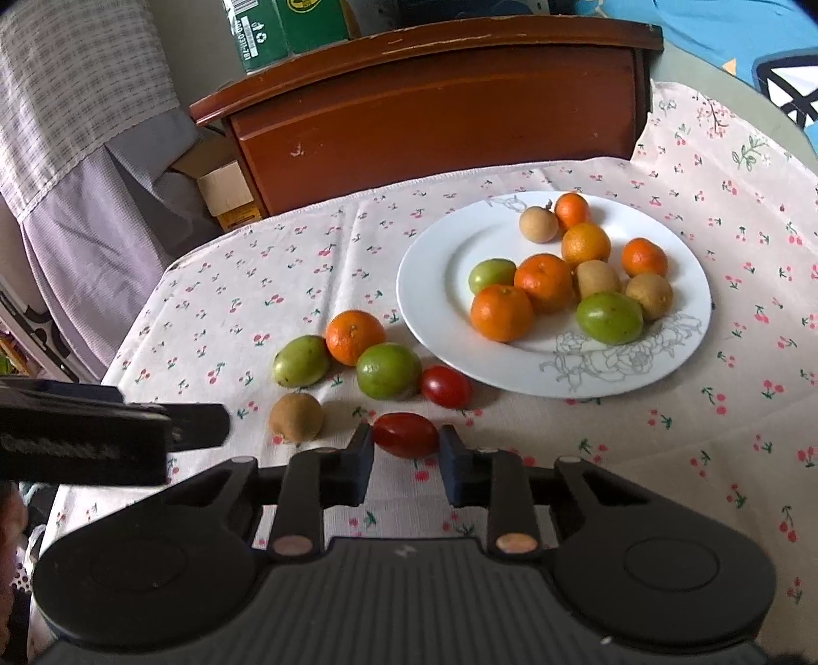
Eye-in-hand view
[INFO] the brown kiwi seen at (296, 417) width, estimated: 1.1 inches
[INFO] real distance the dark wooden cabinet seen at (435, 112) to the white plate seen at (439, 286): 8.1 inches
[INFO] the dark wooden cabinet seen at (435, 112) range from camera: 12.6 inches
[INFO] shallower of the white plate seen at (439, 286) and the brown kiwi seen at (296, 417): the brown kiwi
